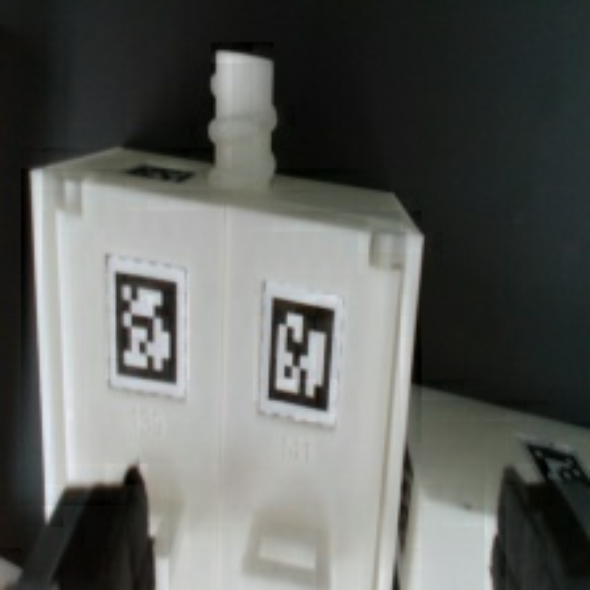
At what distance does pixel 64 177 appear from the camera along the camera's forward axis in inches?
5.14

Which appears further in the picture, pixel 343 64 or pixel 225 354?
pixel 343 64

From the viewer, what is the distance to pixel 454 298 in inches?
7.32

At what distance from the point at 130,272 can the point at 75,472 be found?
1.88 inches

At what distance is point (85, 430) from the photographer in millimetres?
142

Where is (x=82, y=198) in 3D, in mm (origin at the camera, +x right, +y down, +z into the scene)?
(-67, -16, 129)

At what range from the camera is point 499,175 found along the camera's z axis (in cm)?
17.7

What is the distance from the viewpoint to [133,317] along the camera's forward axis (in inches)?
5.30

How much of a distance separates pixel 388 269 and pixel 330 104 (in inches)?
2.63

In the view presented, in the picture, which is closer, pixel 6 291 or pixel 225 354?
pixel 225 354

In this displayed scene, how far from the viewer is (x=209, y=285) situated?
0.430 ft

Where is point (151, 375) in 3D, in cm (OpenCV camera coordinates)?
(-4.9, 1.6, 13.7)

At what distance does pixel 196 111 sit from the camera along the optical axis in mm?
182

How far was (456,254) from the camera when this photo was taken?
183mm

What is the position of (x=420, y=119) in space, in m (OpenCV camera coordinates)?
(0.051, -0.040, 0.176)

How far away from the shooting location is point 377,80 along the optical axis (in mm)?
175

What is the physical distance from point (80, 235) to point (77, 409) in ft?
0.112

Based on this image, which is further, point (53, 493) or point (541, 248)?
point (541, 248)

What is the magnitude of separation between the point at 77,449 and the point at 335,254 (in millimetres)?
96

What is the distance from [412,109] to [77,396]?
0.142 meters

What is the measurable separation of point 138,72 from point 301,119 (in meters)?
0.072
